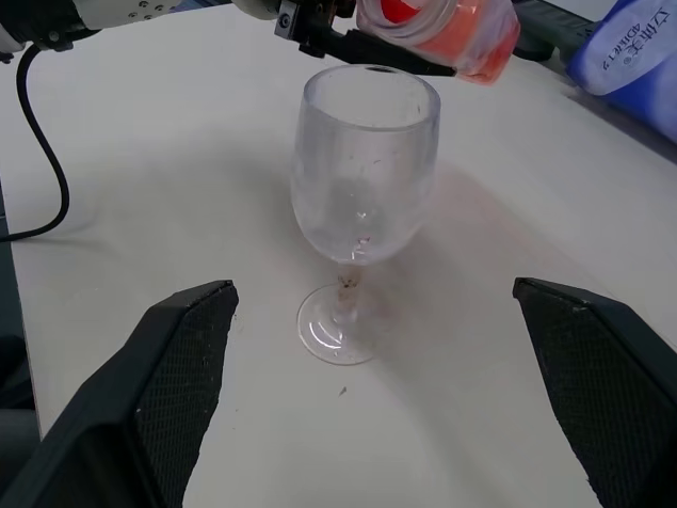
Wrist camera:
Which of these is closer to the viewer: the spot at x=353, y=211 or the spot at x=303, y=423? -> the spot at x=353, y=211
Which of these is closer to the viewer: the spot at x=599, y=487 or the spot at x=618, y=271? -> the spot at x=599, y=487
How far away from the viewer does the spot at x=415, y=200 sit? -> about 19 centimetres
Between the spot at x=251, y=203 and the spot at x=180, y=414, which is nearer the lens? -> the spot at x=180, y=414
